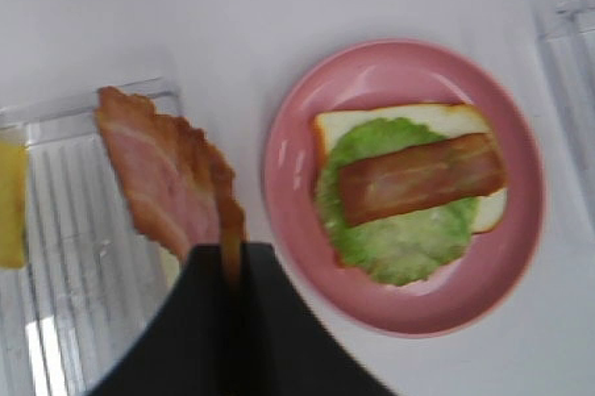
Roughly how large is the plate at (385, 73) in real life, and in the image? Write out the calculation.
Actual size ≈ 20.7 cm
Edges: (300, 80), (510, 290)
Size in the image = √((510 − 300)² + (290 − 80)²) = 297 px
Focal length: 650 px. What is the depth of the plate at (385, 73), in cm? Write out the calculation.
Distance = focal length × actual size / size in the image = 650 × 20.7 / 297 = 45.3 cm
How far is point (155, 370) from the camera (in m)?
0.077
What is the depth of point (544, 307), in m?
0.487
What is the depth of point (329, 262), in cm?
45.6
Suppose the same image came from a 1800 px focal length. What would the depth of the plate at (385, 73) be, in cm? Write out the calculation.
Distance = focal length × actual size / size in the image = 1800 × 20.7 / 297 = 125.5 cm
